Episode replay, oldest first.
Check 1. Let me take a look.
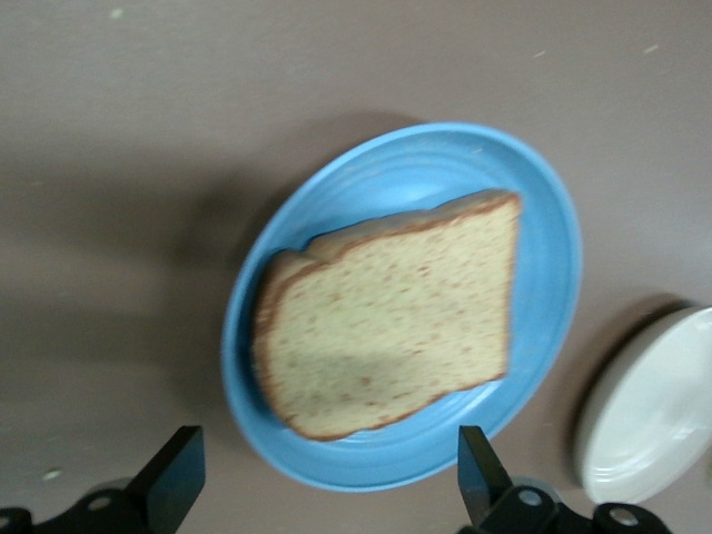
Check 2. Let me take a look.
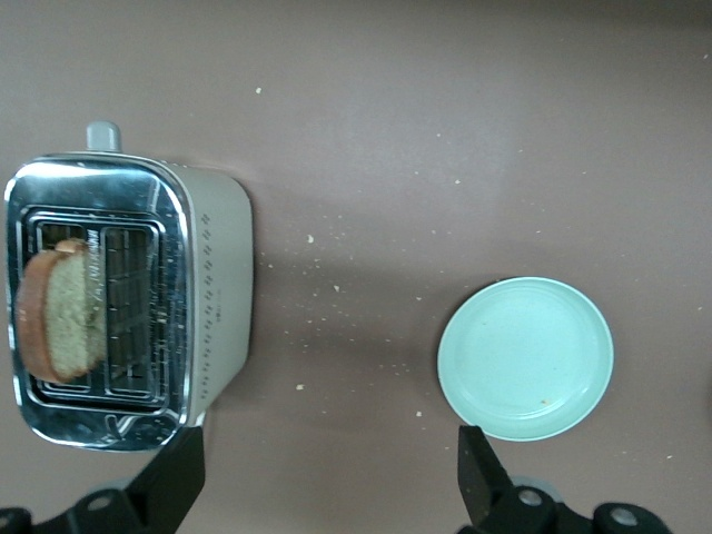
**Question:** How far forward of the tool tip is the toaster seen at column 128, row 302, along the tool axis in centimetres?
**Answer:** 21 cm.

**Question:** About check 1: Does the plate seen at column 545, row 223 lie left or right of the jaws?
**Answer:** Right, I think.

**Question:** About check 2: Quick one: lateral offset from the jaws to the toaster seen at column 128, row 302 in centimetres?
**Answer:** 19 cm to the left.

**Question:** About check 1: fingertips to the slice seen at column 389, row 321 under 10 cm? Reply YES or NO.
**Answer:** YES

